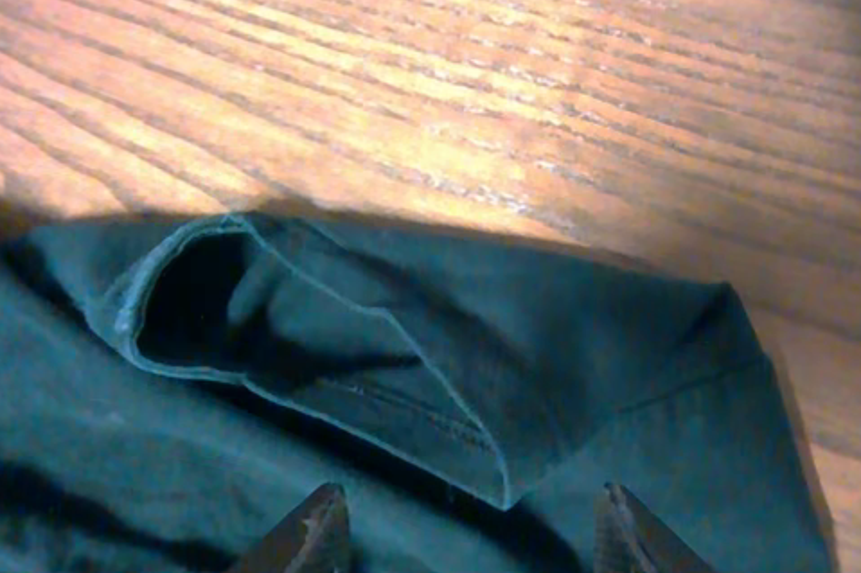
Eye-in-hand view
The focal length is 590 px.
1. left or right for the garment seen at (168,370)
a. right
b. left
b
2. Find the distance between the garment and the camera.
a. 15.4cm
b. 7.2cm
a
